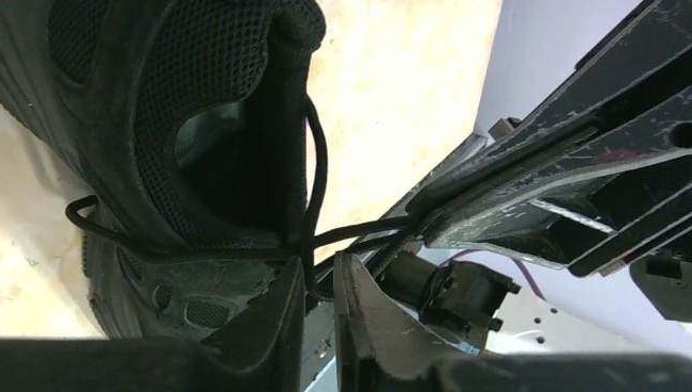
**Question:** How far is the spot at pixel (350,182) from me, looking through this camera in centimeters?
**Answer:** Close to 43.1cm.

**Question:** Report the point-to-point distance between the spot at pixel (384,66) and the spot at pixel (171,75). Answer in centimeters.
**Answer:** Straight line: 31.1cm.

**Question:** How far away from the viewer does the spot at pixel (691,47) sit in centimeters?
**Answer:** Somewhere near 14.5cm.

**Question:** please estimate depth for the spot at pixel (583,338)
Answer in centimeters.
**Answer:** 46.6cm or so.

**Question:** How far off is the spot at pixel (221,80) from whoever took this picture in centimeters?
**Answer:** I'd estimate 11.1cm.

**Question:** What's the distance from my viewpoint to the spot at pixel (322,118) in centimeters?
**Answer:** 35.2cm or so.

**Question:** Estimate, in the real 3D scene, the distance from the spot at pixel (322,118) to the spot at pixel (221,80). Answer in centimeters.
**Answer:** Around 24.3cm.

